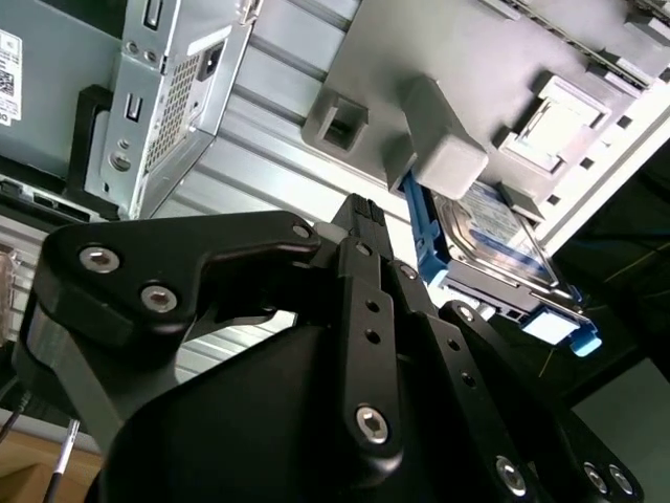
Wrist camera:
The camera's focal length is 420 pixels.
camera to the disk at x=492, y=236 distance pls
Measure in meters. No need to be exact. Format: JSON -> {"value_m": 0.27}
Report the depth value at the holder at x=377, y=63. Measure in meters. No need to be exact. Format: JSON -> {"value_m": 0.31}
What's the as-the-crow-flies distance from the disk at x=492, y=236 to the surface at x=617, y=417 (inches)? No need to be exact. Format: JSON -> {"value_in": 70}
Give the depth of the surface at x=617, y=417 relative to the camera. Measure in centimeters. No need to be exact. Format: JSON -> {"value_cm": 159}
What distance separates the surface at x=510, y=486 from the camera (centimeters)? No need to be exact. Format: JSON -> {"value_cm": 6}
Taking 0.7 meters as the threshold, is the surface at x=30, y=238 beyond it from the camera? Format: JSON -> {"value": false}
